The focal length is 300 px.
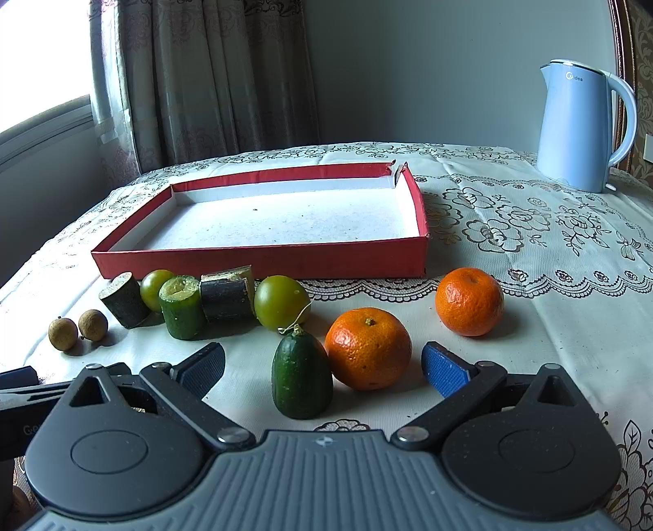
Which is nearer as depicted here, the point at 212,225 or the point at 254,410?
the point at 254,410

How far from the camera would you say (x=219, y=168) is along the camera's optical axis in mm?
545

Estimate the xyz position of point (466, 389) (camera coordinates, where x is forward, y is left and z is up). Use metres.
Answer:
(0.073, -0.040, -0.032)

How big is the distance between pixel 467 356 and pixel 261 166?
0.481 m

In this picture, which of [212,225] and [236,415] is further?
[212,225]

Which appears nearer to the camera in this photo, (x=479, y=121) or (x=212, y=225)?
(x=212, y=225)

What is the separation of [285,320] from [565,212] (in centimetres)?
37.8

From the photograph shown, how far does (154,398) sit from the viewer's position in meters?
0.073

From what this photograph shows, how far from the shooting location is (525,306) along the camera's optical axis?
18.5 centimetres

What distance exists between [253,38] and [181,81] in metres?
0.463

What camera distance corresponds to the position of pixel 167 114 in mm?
671

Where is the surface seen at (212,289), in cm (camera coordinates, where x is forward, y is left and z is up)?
(18.8, 7.1, -1.1)

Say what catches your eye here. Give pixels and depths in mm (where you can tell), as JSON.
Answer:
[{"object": "pale blue electric kettle", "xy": [579, 127]}, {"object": "small whole cucumber", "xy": [300, 376], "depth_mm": 128}, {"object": "shallow red box", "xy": [261, 261], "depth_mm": 220}]

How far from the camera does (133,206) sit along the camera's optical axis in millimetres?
457

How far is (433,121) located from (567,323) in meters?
1.074

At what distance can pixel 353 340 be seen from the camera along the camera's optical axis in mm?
138

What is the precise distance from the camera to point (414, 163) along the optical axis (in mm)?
468

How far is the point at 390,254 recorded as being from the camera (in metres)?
0.211
